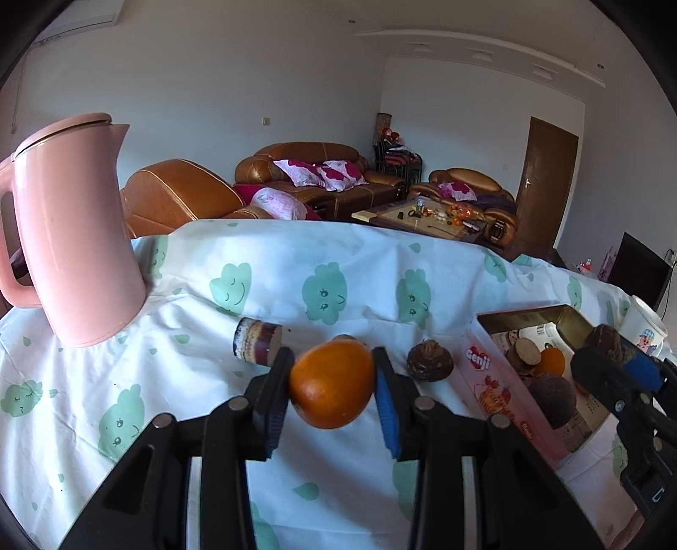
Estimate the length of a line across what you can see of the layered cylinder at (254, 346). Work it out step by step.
Real size ≈ 3.2 cm
Endpoints: (251, 363), (261, 321)
Apparent size = √((261 − 251)² + (363 − 321)²) = 43 px
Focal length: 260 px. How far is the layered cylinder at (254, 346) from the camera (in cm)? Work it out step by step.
Distance = focal length × real size / apparent size = 260 × 3.2 / 43 = 19.3 cm
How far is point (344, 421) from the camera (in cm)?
9.2
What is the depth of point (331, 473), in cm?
12.4
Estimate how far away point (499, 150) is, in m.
3.010
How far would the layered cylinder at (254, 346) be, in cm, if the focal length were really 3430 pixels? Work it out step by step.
Distance = focal length × real size / apparent size = 3430 × 3.2 / 43 = 255.3 cm
